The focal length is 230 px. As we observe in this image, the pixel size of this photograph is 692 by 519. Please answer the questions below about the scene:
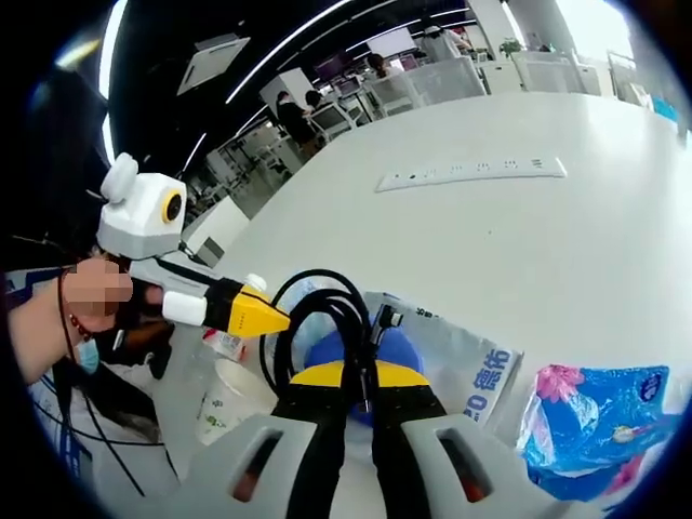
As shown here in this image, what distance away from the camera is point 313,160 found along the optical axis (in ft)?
2.614

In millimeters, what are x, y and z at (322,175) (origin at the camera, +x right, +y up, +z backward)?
(-92, 238, -578)

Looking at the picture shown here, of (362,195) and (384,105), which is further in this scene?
(384,105)

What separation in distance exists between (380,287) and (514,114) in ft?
1.717

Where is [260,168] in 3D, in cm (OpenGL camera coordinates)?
(-208.9, 207.1, -430.8)

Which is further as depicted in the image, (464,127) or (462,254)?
(464,127)

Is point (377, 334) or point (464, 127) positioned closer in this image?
point (377, 334)

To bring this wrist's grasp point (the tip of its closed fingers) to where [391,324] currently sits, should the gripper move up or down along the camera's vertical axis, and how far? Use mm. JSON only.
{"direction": "up", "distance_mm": 19}

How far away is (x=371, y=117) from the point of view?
3.024 m

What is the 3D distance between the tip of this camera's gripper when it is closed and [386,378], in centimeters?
3.8

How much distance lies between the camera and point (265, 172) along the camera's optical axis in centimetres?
419.6

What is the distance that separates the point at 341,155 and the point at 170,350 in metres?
0.719

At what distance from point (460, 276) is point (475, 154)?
247 mm

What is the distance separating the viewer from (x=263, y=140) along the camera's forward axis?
440.4 cm

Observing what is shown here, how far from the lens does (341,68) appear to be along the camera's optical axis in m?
2.435

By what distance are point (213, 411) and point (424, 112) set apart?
0.867 meters

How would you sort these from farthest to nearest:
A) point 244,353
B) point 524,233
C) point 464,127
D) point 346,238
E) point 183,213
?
point 464,127 → point 346,238 → point 244,353 → point 524,233 → point 183,213

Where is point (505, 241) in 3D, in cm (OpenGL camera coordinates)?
(14.1, 2.1, -18.3)

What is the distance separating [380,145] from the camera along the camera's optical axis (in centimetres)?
53.8

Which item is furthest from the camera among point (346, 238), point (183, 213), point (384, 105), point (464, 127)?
point (384, 105)

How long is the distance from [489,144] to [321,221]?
1.077ft

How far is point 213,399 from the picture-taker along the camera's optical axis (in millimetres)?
141

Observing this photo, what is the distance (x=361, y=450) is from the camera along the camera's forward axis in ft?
0.393

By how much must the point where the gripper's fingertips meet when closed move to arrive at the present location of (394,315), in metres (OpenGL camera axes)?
(0.011, 0.025, -0.005)

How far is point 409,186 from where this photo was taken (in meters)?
0.327

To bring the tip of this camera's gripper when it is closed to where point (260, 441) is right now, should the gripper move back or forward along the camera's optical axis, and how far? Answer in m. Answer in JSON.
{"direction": "back", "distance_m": 0.081}

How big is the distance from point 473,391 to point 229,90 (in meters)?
5.668
